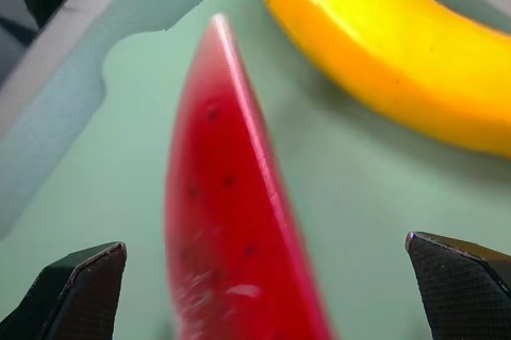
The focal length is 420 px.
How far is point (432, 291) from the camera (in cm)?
8.9
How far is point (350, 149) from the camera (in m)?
0.151
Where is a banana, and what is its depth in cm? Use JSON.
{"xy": [480, 88], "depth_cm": 12.8}
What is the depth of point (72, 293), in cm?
7.0
